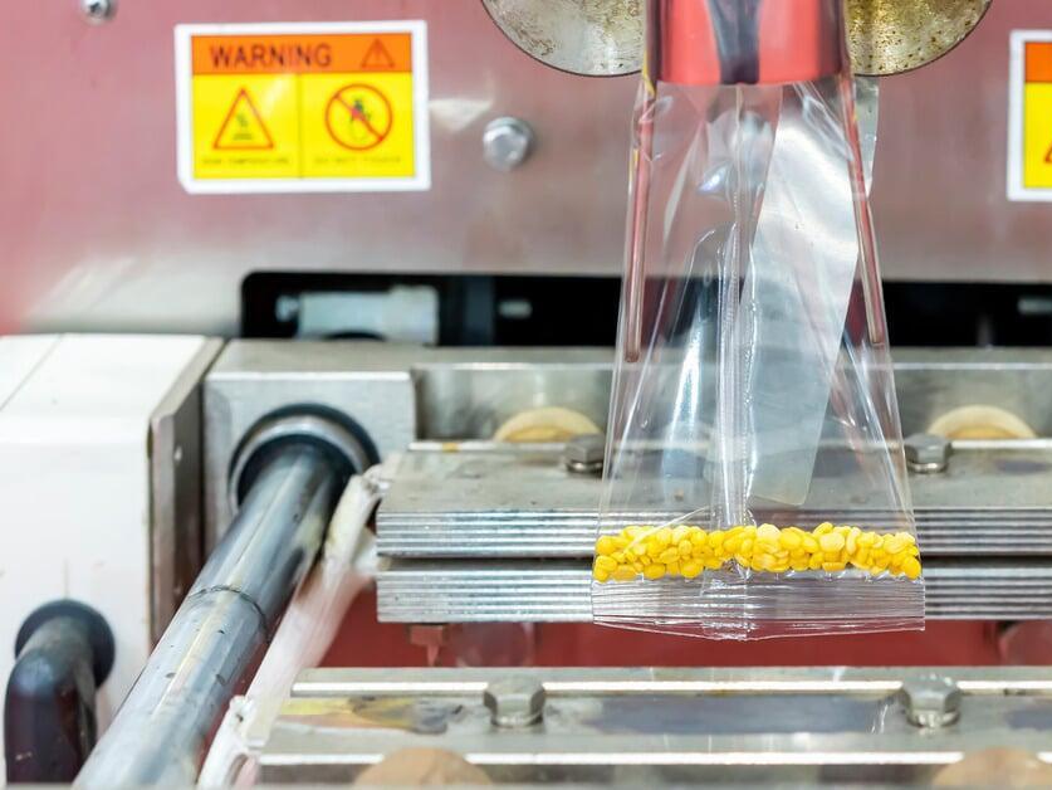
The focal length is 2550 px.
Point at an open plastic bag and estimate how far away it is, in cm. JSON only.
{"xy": [752, 379], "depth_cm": 77.3}
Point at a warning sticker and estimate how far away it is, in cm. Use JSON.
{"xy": [302, 106], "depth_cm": 91.6}
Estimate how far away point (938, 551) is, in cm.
81.7
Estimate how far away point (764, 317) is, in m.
0.775
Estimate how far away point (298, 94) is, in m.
0.915
